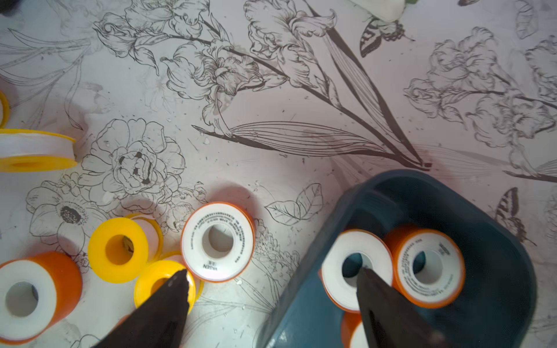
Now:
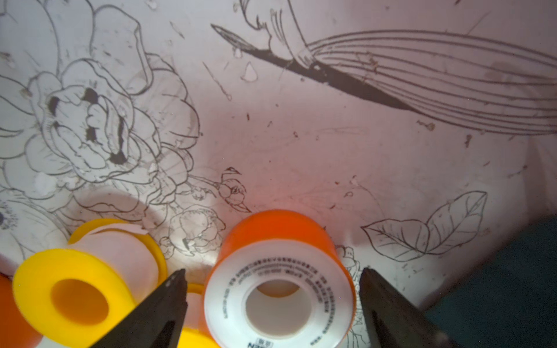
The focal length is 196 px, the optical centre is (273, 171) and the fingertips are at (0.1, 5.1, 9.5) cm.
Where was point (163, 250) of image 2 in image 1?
[162, 230]
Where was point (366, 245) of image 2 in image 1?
[269, 217]
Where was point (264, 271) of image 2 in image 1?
[210, 220]
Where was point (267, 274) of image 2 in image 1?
[211, 222]
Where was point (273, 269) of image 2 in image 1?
[214, 218]
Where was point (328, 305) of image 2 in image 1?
[241, 236]
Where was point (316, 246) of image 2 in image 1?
[233, 206]
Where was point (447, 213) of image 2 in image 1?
[305, 195]
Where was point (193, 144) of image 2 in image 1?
[181, 172]
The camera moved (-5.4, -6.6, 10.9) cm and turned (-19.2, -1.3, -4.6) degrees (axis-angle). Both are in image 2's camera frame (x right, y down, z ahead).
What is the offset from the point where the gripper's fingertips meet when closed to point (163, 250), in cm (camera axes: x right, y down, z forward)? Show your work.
Match in image 1: (162, 230)
Lens distortion: small
Without the rotation = (162, 230) rotated by (19.2, 1.3, 4.6) degrees = (170, 154)
Disparity in y = 154 - 250 = -96 px
Pixels from centre = 154 - 171 = -17 px
Depth = (focal length * move down - pixels from centre * move ahead) / disparity = (196 * (-6.6) - (-17) * 10.9) / (-96) = (-1293.6 - (-185.3)) / (-96) = -1108.3 / (-96) = 11.5 cm
Right of the camera: about -6.5 cm
Down from the camera: about 4.4 cm
Offset = (right, down, depth) - fingertips = (-6.5, 4.4, 11.5) - (0.1, 5.1, 9.5) = (-6.6, -0.7, 2.0) cm
Between the fingers? no
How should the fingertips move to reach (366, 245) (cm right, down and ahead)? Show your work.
Match in image 1: (269, 217)
Lens distortion: small
Without the rotation = (269, 217) rotated by (19.2, 1.3, 4.6) degrees = (273, 150)
Disparity in y = 150 - 245 = -95 px
Pixels from centre = 150 - 171 = -21 px
Depth = (focal length * move down - pixels from centre * move ahead) / disparity = (196 * (-6.6) - (-21) * 10.9) / (-95) = (-1293.6 - (-228.9)) / (-95) = -1064.7 / (-95) = 11.2 cm
Right of the camera: about 5.3 cm
Down from the camera: about 4.0 cm
Offset = (right, down, depth) - fingertips = (5.3, 4.0, 11.2) - (0.1, 5.1, 9.5) = (5.2, -1.1, 1.7) cm
Between the fingers? no
